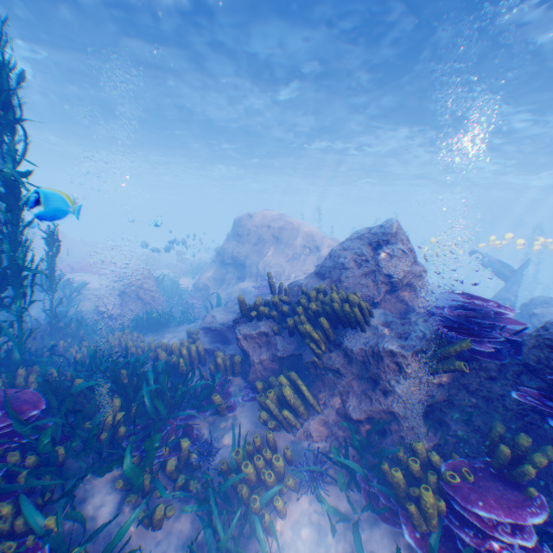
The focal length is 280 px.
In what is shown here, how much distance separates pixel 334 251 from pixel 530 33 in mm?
12501

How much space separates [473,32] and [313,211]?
6862cm

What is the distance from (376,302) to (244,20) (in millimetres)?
12658

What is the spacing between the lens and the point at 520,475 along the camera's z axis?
3.23 meters

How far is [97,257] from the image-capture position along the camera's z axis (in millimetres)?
28516

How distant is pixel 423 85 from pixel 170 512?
19.5 metres

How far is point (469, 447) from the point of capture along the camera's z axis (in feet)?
13.3

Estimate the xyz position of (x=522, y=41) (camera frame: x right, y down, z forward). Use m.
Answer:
(9.87, -9.42, 11.10)

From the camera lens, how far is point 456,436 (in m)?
4.03

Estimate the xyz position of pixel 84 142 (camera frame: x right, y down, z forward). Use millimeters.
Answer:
(-21348, -14920, 30703)

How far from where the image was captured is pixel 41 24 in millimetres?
12617

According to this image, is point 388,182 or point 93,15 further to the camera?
point 388,182

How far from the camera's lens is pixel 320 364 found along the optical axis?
498 centimetres

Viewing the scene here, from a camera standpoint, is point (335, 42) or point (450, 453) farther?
point (335, 42)

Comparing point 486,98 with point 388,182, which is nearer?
point 486,98

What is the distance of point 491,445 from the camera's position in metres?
3.62

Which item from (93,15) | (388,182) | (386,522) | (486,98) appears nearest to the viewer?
(386,522)

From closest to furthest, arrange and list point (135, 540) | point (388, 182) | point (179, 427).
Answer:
point (135, 540), point (179, 427), point (388, 182)

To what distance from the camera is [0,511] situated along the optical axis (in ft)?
10.7

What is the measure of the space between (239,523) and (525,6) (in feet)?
54.7

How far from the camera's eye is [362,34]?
37.6ft

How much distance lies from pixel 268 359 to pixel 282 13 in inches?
511

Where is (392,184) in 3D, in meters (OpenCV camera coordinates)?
(15.76, -12.48, 37.50)
